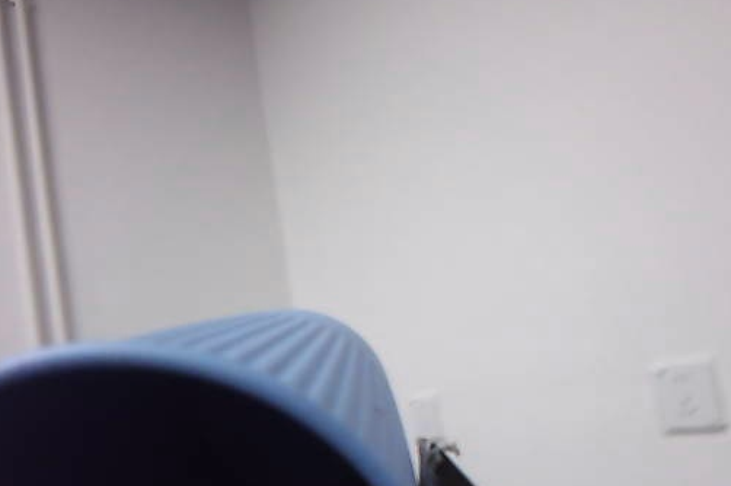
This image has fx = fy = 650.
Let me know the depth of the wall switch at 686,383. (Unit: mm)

Approximately 887 millimetres

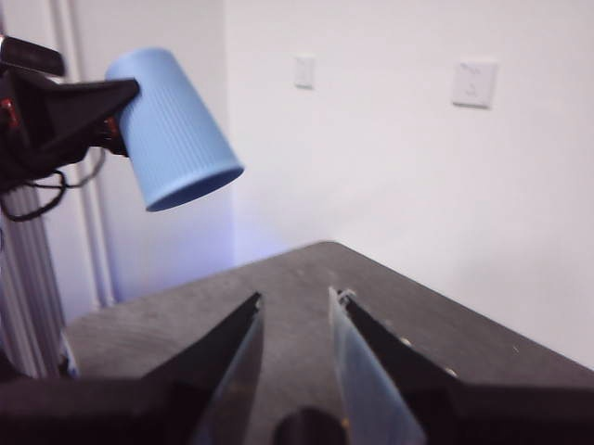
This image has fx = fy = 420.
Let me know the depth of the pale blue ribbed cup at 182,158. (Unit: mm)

Approximately 272 millimetres

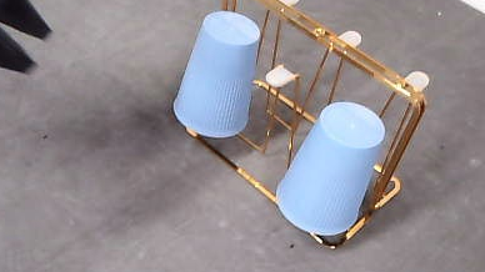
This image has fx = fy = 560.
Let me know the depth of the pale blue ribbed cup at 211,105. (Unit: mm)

Approximately 548 millimetres

